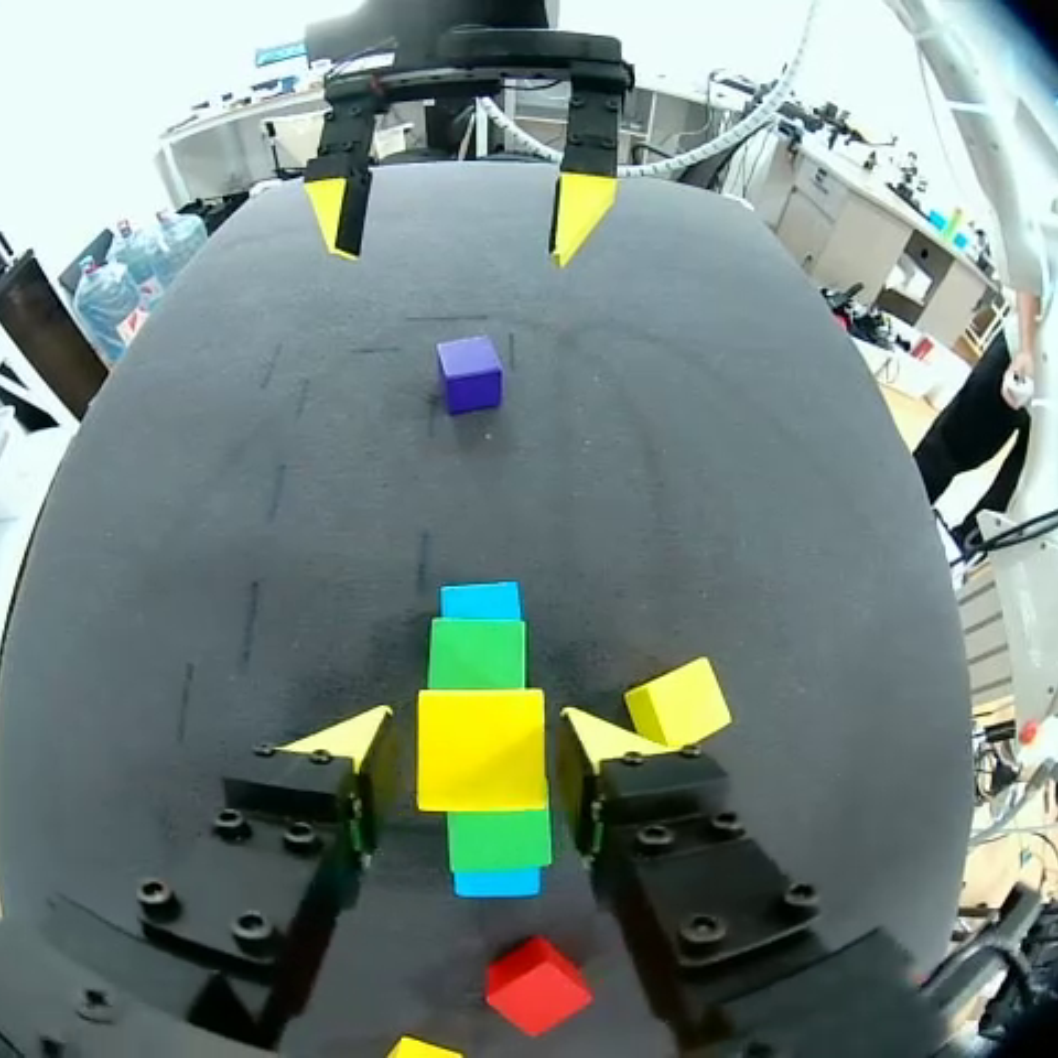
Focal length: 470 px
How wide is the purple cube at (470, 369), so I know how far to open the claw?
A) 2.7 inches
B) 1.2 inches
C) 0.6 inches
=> B) 1.2 inches
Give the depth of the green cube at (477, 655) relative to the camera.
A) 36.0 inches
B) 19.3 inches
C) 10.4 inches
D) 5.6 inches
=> D) 5.6 inches
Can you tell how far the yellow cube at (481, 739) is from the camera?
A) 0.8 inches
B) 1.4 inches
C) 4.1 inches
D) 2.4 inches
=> C) 4.1 inches
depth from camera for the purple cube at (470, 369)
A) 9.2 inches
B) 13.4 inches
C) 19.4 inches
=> A) 9.2 inches
